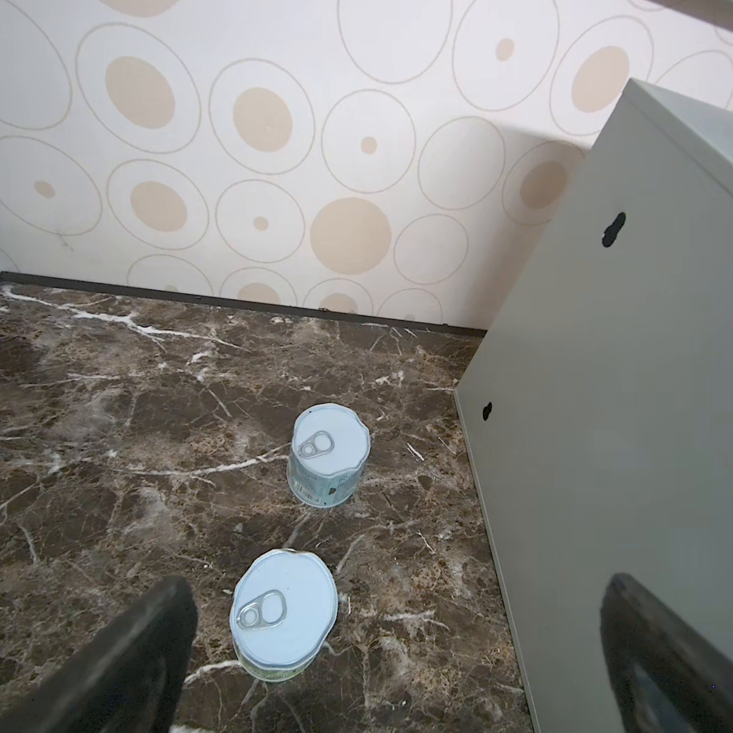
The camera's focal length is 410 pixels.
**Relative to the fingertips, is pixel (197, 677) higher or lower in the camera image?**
lower

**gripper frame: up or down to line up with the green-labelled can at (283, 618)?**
down

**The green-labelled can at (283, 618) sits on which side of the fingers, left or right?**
left

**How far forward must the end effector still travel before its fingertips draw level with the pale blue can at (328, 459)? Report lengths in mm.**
239

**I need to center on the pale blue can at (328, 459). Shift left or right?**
left

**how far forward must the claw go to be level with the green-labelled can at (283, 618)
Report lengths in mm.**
125

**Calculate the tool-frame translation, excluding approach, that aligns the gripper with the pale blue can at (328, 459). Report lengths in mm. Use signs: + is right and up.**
(-57, -150)

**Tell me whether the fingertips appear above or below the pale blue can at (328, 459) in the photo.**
below

